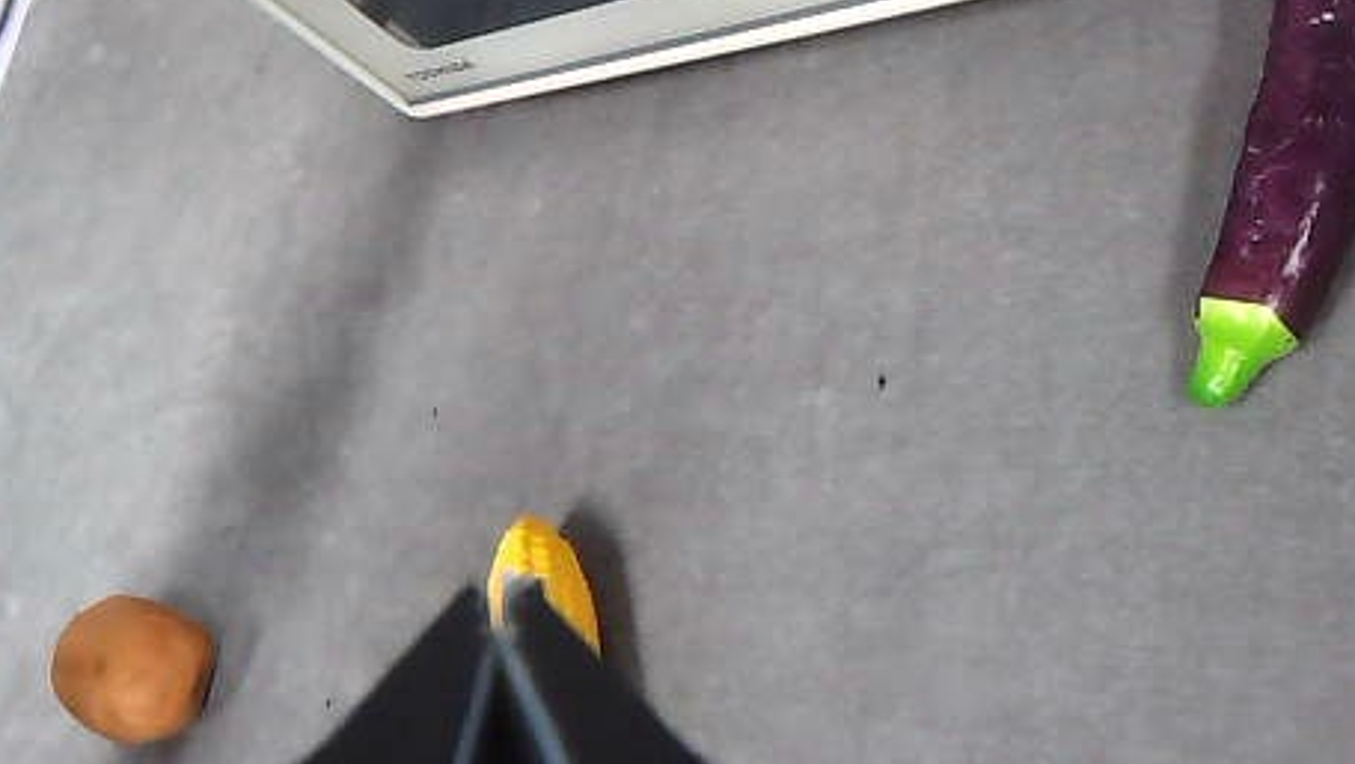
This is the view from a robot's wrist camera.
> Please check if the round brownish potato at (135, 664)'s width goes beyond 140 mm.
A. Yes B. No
B. No
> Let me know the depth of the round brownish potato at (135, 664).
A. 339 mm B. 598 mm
B. 598 mm
